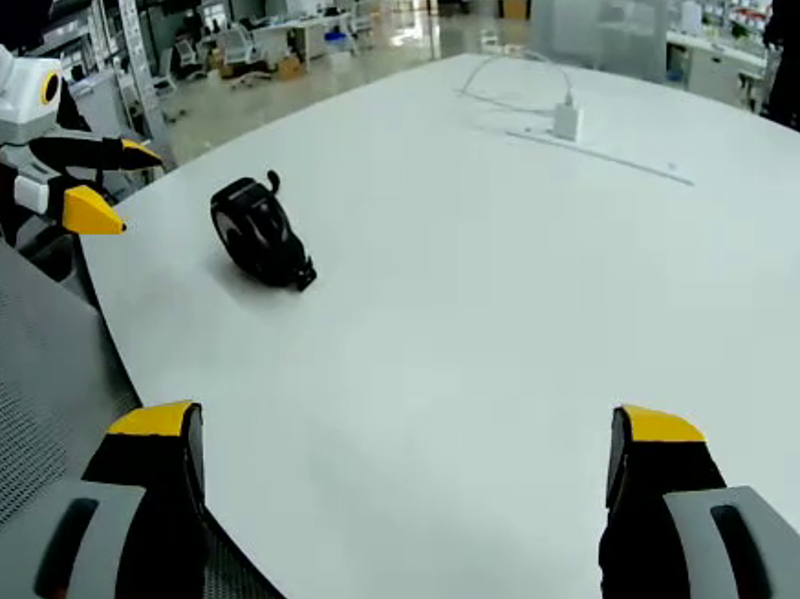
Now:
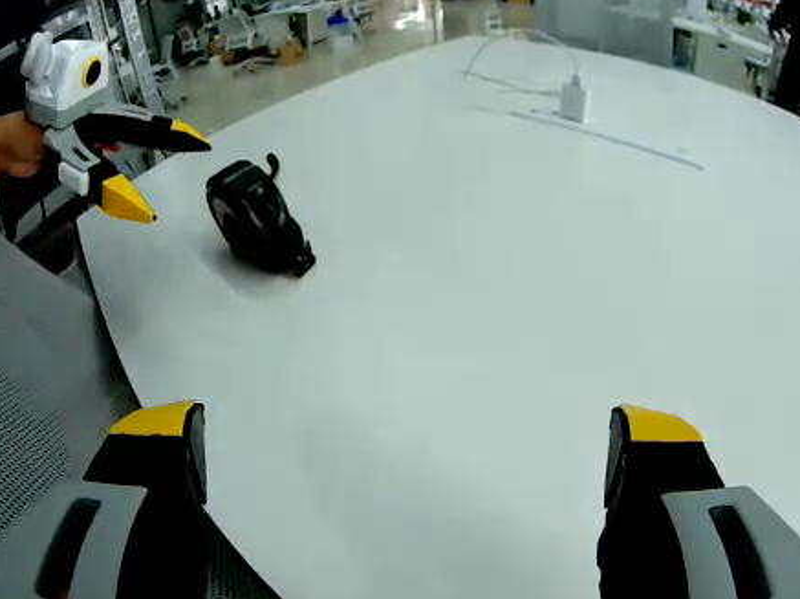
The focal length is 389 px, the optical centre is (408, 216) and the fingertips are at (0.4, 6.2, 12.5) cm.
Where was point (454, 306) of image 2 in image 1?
[451, 319]
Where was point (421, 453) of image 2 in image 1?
[420, 461]
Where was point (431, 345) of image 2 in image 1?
[429, 356]
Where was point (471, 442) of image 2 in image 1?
[468, 451]
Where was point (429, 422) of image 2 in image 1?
[427, 431]
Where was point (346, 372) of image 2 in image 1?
[347, 382]
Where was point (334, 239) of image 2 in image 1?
[336, 252]
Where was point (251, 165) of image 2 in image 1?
[254, 183]
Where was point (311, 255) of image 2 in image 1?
[312, 269]
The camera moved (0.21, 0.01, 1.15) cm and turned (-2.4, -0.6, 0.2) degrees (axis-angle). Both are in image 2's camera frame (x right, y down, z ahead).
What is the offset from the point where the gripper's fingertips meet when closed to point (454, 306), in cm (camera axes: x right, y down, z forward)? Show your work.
Same point in image 1: (451, 319)
Lens distortion: small
Corrected for the turn = (451, 319) rotated by (2.4, 0.6, -0.2) degrees = (455, 302)
Shift in y = 302 − 306 = -4 px, too small to triangulate
Estimated depth ≈ 27.5 cm
Right of the camera ≈ 3.4 cm
Down from the camera ≈ 6.5 cm
From the fingertips = (right, down, depth) − fingertips = (3.4, 6.5, 27.5) − (0.4, 6.2, 12.5) = (3.0, 0.3, 15.0) cm
Between the fingers? no
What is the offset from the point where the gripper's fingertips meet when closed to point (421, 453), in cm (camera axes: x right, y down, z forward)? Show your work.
Same point in image 1: (420, 461)
Lens distortion: too large to triangulate
Estimated depth ≈ 18.6 cm
Right of the camera ≈ 0.8 cm
Down from the camera ≈ 13.1 cm
From the fingertips = (right, down, depth) − fingertips = (0.8, 13.1, 18.6) − (0.4, 6.2, 12.5) = (0.4, 6.9, 6.1) cm
Between the fingers? no
